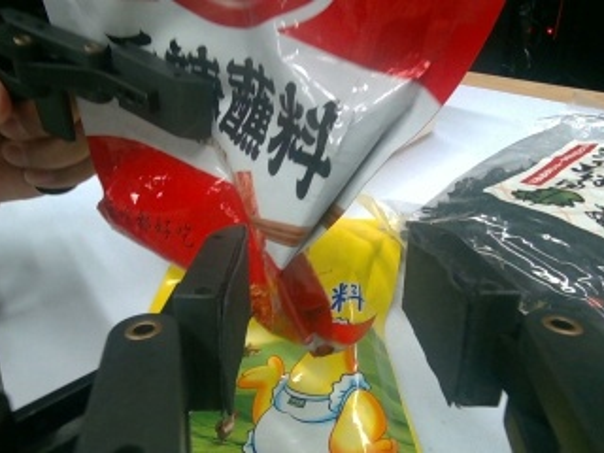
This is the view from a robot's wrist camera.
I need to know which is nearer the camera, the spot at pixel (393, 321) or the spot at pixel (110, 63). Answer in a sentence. Comparing the spot at pixel (393, 321) and the spot at pixel (110, 63), the smaller distance from the camera belongs to the spot at pixel (110, 63).
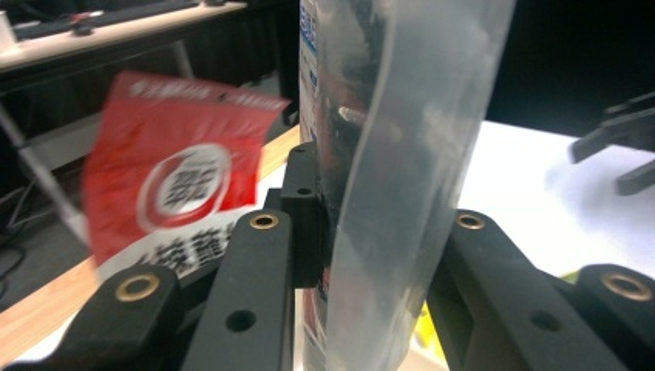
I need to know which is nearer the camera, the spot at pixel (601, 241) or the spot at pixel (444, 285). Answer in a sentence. Comparing the spot at pixel (601, 241) and the spot at pixel (444, 285), the smaller distance from the camera belongs to the spot at pixel (444, 285).
